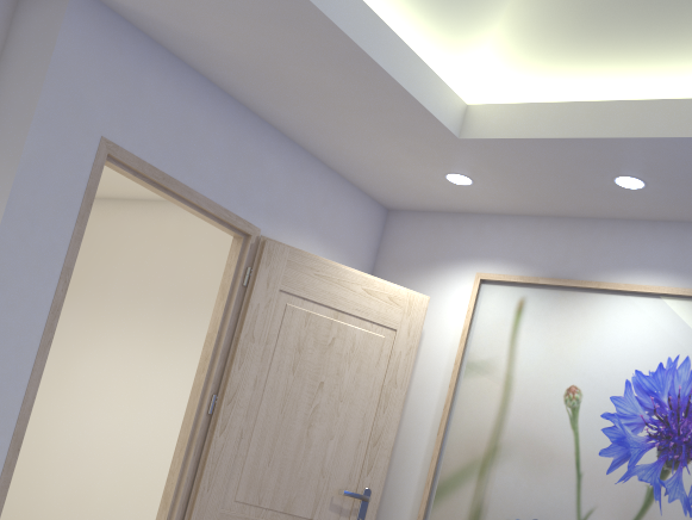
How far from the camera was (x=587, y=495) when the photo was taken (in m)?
4.35

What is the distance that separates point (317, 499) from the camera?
4648 millimetres

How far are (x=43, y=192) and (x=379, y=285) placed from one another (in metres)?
1.65

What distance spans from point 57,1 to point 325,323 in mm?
1721

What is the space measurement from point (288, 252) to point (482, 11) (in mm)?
1337

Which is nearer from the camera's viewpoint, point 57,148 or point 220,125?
point 57,148

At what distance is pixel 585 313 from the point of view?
4663mm

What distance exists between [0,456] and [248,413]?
45.6 inches

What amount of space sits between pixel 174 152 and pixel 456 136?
1131mm

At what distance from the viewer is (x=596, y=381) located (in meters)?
4.52

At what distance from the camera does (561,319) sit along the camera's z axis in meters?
4.72

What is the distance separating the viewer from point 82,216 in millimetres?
3976

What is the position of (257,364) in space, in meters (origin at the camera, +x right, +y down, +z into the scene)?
(-0.38, 0.46, 4.61)

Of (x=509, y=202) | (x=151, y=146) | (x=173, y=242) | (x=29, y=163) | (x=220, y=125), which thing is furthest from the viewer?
(x=173, y=242)

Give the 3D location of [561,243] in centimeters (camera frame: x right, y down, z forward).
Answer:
(100, -7, 487)

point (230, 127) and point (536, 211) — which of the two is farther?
point (536, 211)

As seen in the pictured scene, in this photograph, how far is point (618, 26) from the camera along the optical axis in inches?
155

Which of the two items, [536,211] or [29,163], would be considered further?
[536,211]

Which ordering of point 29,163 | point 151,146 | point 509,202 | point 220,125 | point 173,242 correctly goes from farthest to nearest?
point 173,242
point 509,202
point 220,125
point 151,146
point 29,163

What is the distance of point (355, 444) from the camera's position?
4.75m

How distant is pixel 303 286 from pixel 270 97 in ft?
2.75

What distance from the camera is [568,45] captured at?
13.4ft

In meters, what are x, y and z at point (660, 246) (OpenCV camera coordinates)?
(1.37, -0.06, 4.58)
